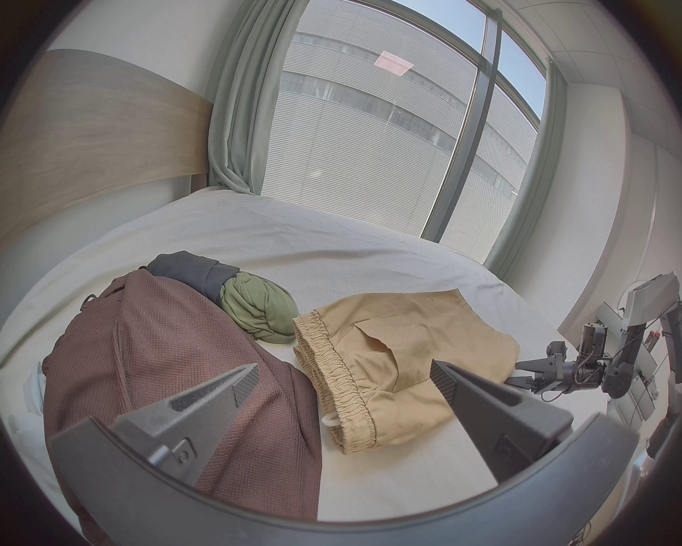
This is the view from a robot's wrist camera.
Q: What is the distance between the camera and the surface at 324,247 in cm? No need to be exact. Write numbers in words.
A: fifty-four centimetres
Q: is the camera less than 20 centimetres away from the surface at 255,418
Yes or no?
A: yes
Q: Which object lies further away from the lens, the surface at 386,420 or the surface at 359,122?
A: the surface at 359,122
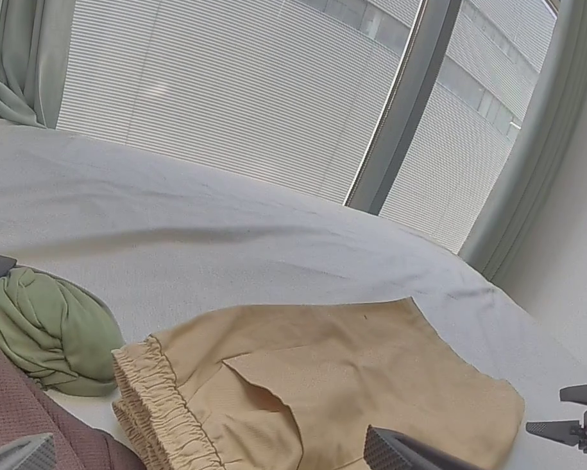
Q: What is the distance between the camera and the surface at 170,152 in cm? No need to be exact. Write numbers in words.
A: one hundred seventeen centimetres
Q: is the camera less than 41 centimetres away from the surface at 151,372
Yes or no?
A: yes
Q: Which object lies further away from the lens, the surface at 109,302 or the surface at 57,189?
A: the surface at 57,189
